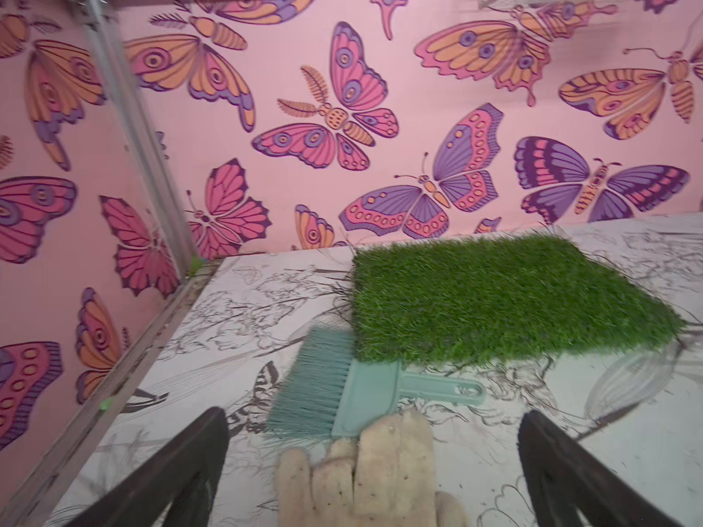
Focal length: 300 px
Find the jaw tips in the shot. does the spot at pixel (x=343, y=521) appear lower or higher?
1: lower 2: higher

1

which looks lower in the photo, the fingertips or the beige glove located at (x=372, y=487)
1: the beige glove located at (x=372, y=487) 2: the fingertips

1

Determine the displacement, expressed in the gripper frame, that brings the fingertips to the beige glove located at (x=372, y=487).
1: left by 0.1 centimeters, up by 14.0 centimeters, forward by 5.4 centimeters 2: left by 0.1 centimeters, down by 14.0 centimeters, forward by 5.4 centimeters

2

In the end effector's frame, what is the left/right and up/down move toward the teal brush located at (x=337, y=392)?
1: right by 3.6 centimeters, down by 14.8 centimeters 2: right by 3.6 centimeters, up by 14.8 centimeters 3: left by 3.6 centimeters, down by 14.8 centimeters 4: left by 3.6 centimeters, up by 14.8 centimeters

3

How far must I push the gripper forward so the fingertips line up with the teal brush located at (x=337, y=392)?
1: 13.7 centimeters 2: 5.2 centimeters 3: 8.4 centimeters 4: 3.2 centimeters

1

